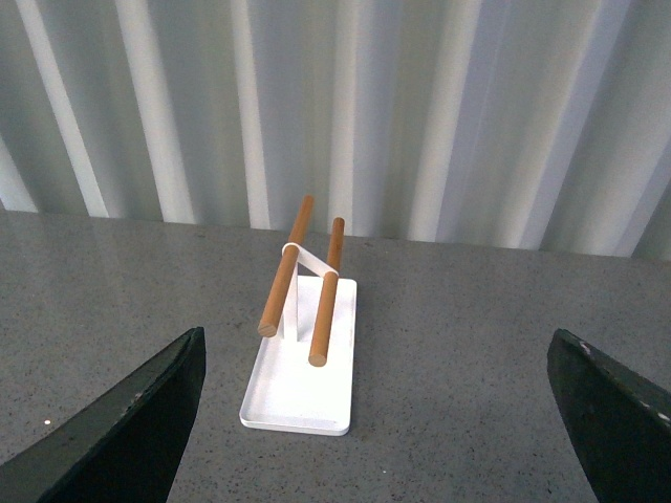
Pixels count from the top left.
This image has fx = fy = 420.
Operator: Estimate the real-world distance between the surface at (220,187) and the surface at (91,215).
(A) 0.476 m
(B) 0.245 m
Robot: B
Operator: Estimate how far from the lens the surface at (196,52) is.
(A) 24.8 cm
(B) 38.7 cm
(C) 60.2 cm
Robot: C
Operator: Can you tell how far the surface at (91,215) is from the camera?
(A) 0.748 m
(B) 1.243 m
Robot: A
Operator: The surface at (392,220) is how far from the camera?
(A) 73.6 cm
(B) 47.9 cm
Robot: A
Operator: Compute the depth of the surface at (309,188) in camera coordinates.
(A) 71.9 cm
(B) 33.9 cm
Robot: A
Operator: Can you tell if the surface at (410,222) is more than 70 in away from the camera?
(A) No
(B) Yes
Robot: A
